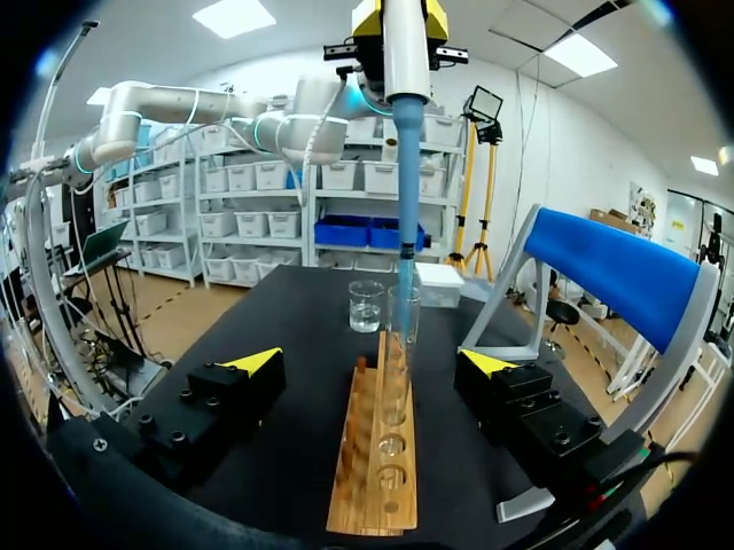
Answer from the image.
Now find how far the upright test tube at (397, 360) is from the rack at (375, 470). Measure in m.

0.09 m.

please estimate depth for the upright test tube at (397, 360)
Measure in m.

0.16 m.

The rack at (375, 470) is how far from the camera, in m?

0.13 m.

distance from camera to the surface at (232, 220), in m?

2.05 m.

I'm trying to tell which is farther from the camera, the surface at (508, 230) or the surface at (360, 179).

The surface at (508, 230).

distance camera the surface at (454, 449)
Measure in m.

0.21 m.

